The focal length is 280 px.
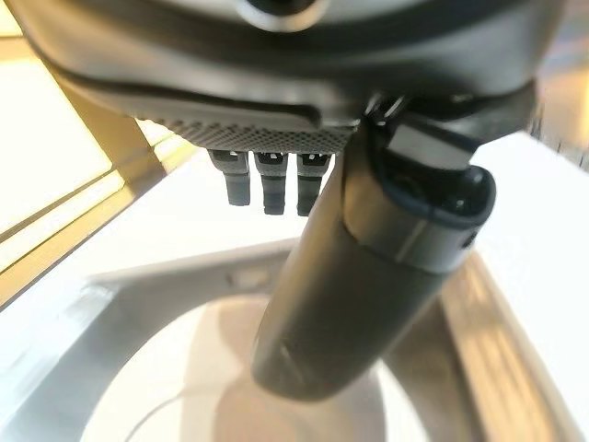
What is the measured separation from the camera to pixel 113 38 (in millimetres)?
43

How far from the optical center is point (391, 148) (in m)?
0.057

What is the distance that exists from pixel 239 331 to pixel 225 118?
0.095 metres

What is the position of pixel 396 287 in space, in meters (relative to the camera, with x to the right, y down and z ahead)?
(0.020, 0.012, 0.063)

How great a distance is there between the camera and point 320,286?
0.221 ft

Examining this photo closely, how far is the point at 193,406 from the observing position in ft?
0.400

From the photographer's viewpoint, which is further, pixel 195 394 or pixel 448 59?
pixel 195 394

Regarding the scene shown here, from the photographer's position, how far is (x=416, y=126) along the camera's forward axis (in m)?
0.054

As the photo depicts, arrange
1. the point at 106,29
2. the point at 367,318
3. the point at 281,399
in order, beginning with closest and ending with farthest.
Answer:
the point at 106,29 → the point at 367,318 → the point at 281,399

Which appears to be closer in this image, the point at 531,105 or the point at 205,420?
the point at 531,105

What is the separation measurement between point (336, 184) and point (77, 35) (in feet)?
0.165

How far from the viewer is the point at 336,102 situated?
5.4 cm

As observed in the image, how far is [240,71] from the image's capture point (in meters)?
0.047

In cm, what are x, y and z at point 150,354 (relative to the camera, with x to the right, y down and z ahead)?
(-7.3, 5.6, 13.0)

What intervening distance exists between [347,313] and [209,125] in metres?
0.055

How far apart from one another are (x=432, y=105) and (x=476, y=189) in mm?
21

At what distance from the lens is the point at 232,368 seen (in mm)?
121

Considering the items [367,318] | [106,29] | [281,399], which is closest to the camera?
[106,29]

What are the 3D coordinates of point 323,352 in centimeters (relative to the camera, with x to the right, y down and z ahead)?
(0.4, 3.3, 7.7)

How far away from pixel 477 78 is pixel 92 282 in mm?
469

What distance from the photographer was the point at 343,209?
6.0 cm

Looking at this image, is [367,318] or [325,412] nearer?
[367,318]

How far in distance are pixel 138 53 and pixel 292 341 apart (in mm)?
72
